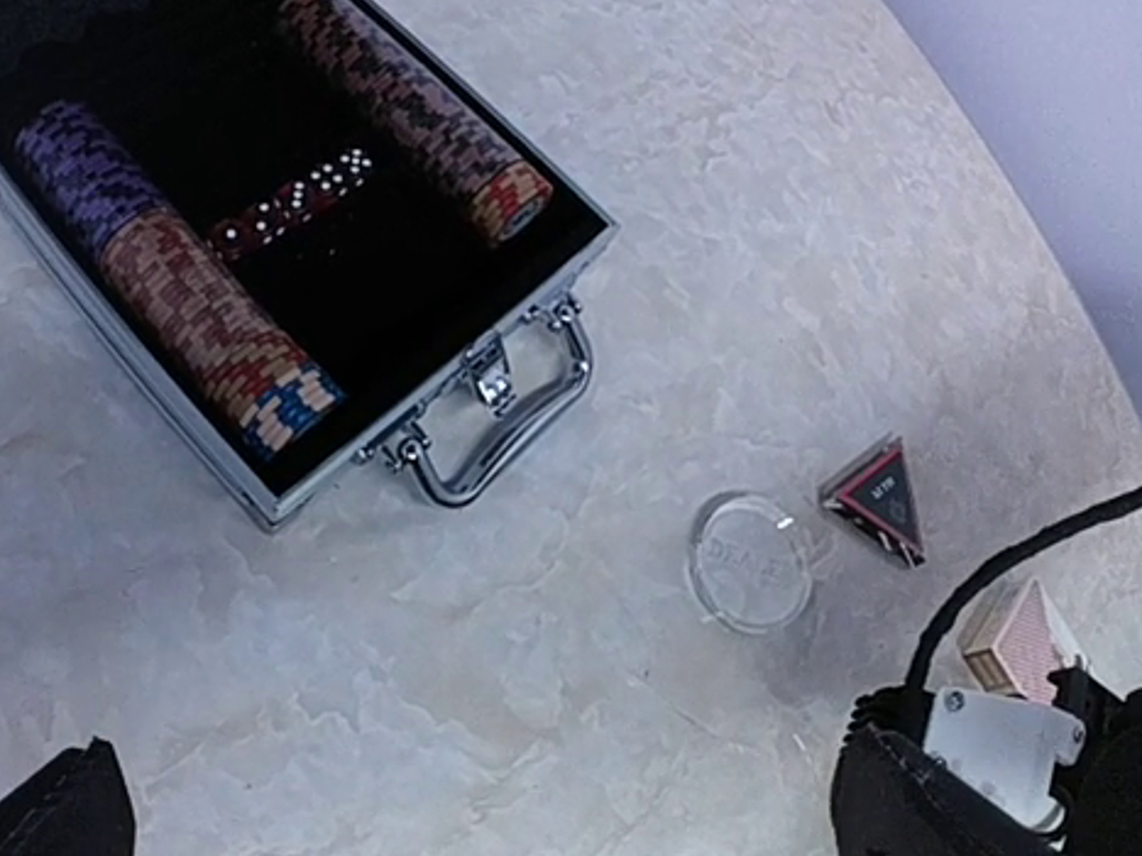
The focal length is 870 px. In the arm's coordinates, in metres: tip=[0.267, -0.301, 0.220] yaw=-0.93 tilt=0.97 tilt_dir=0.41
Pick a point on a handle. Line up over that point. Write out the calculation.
Handle: pixel (492, 441)
Where the gripper would land: (289, 790)
Gap right in the image: about 0.074 m
Gap up in the image: about 0.138 m
Image right, in the arm's axes = (cos(yaw), sin(yaw)) = (cos(-0.93), sin(-0.93)) = (0.598, -0.802)
Image up, in the arm's axes = (-sin(yaw), cos(yaw)) = (0.802, 0.598)
Move = gap right * image right + gap up * image up = 0.074 * (0.598, -0.802) + 0.138 * (0.802, 0.598) = (0.155, 0.023) m
Target = tip + move = (0.267, -0.301) + (0.155, 0.023) = (0.422, -0.278) m
Length of the move = sqrt(0.155^2 + 0.023^2) = 0.157 m
Lined up to begin with (within 0.02 m)? 0.157 >= 0.02, so no
